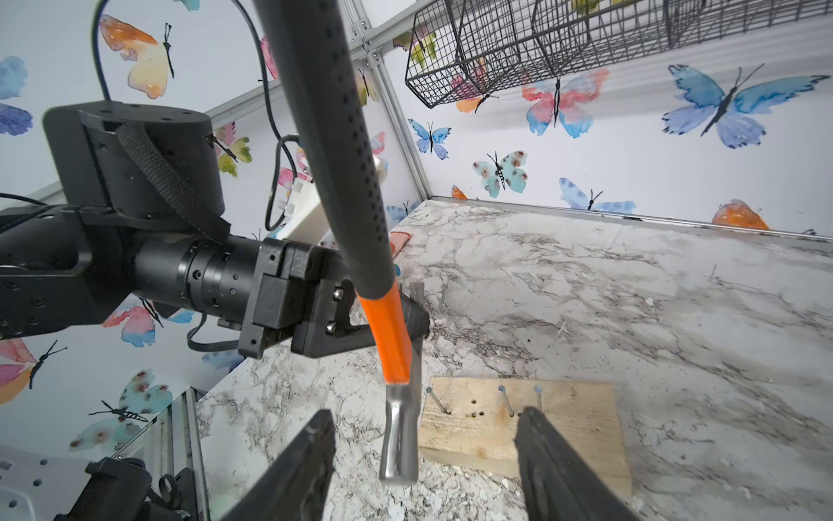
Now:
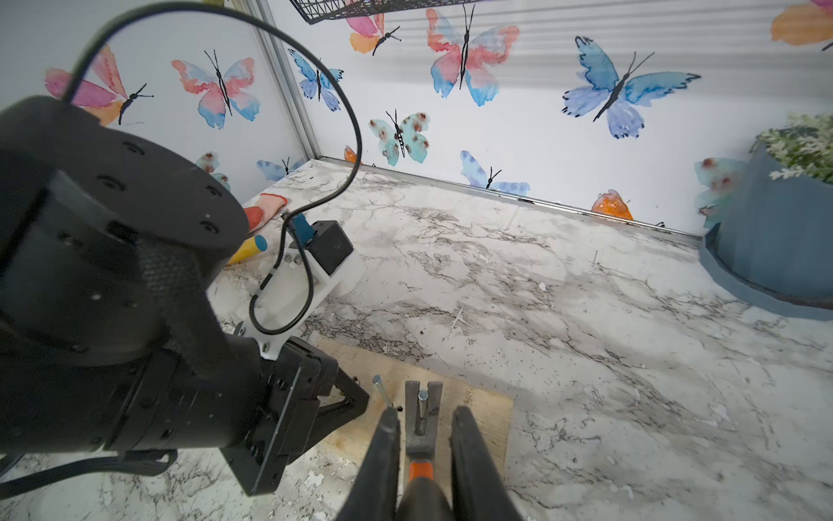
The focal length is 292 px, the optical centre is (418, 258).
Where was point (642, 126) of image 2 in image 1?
[763, 133]
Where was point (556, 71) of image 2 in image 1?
[652, 98]
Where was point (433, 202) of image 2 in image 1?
[534, 228]
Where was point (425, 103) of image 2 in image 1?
[522, 142]
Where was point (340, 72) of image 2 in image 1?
[448, 129]
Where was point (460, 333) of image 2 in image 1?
[565, 342]
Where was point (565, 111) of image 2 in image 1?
[667, 131]
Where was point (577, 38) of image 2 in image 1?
[670, 67]
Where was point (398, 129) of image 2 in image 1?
[499, 167]
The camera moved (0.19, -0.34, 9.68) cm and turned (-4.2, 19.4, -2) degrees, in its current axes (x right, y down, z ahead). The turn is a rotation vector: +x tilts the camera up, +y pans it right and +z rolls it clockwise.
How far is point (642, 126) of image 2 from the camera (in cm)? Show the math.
Same point in image 1: (763, 133)
Lens distortion: small, but non-square pixels can throw off triangulation
Depth by eye ≈ 38.0 cm
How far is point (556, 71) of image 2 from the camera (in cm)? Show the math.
Same point in image 1: (652, 98)
Lens distortion: small, but non-square pixels can throw off triangulation
Depth by eye ≈ 39.6 cm
